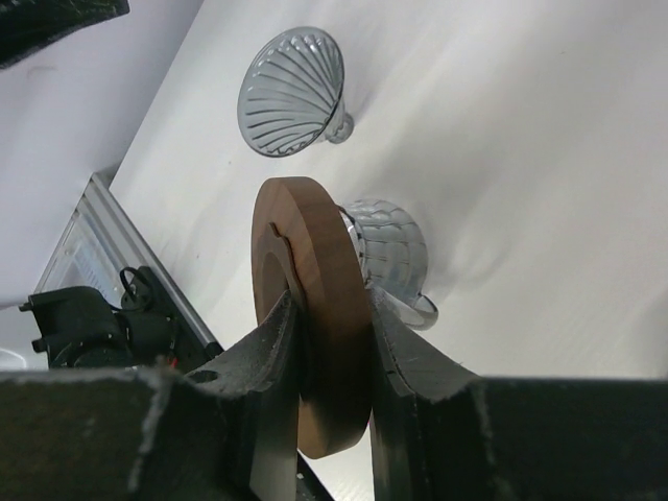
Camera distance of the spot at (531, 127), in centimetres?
Its depth is about 31.1 cm.

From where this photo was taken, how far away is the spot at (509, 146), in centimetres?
Depth: 31.8 cm.

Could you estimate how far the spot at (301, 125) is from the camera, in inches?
Estimated at 15.4 in.

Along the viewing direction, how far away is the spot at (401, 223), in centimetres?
It's roughly 32.9 cm from the lens.

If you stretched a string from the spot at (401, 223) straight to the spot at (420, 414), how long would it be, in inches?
About 11.1 in.

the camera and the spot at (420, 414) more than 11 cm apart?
no

